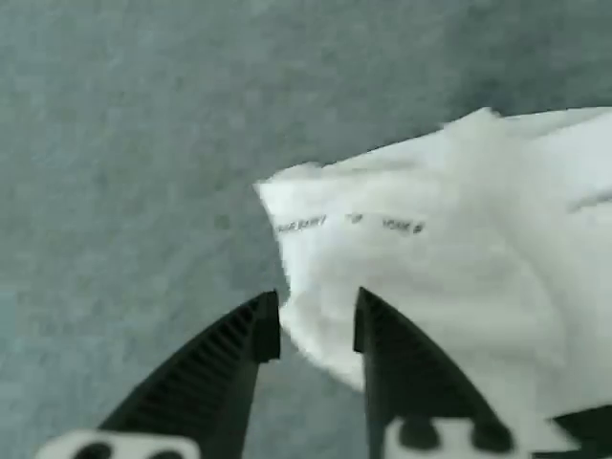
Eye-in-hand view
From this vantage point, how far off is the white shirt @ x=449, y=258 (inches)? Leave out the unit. 7.5
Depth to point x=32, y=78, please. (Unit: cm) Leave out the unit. 30.2
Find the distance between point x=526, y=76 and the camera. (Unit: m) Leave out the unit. 0.204
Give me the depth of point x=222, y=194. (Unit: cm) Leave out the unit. 23.6
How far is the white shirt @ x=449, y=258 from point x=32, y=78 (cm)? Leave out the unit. 30.2
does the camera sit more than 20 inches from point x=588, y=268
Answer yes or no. No.
